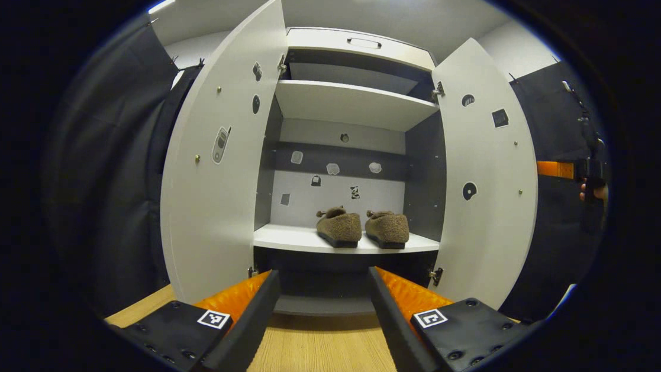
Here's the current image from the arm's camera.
Question: i need the depth for the surface at column 447, row 190
Answer in a sentence.
Answer: It's roughly 44.9 cm from the lens.

Question: Give me the range from the camera to the surface at column 381, row 141. Answer in a sentence.
Answer: The camera is 72.0 cm from the surface at column 381, row 141.

Question: Determine whether the shoe cabinet at pixel column 353, row 53 is positioned farther from the camera than the surface at column 415, row 125. (Y/N)
Answer: N

Question: Determine whether the surface at column 286, row 301 is located at a distance greater than 100 cm from the camera. (Y/N)
Answer: N

